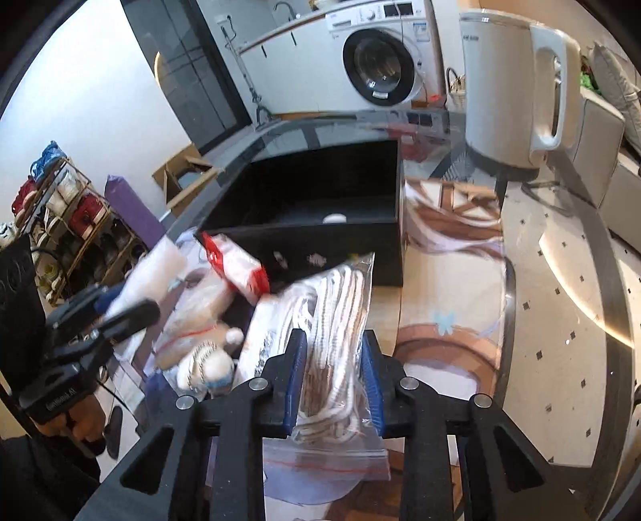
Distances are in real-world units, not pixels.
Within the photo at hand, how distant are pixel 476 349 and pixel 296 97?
2137mm

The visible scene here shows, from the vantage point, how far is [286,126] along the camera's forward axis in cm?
56.1

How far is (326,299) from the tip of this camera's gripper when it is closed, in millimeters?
26

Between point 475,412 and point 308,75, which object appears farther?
point 308,75

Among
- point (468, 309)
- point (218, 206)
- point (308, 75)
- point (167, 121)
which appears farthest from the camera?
point (308, 75)

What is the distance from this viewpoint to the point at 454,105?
70.5 centimetres

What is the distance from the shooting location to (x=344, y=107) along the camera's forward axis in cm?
140.7

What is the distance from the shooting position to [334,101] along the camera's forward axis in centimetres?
141.8

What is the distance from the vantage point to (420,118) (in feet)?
1.31

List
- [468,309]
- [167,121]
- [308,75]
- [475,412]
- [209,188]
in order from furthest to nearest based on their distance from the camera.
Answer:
[308,75], [167,121], [209,188], [468,309], [475,412]

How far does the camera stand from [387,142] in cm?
20.0

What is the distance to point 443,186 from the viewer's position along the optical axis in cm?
25.1

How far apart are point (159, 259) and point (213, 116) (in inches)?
93.15

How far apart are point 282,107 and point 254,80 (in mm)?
418

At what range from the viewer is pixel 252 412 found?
0.214 feet

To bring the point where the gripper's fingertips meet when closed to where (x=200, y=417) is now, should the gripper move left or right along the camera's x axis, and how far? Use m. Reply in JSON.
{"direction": "left", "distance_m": 0.044}

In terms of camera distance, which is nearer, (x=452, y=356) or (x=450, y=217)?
(x=452, y=356)

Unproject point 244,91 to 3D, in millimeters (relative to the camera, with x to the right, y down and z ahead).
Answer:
(-825, -1742, 1710)

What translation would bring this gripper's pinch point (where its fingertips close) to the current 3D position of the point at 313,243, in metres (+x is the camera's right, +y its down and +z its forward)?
(-0.015, -0.060, 0.043)

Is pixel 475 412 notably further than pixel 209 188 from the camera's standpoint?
No

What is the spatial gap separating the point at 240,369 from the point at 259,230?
98 millimetres

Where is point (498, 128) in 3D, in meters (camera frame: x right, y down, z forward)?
(0.225, -0.202, 0.229)

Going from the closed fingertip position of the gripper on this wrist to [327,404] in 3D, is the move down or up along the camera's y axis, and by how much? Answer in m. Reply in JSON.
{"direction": "down", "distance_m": 0.024}

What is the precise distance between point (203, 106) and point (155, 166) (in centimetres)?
98.5

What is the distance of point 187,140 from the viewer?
1.16 m

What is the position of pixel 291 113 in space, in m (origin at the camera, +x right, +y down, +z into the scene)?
(-0.362, -1.449, 1.802)

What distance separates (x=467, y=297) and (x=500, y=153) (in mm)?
244
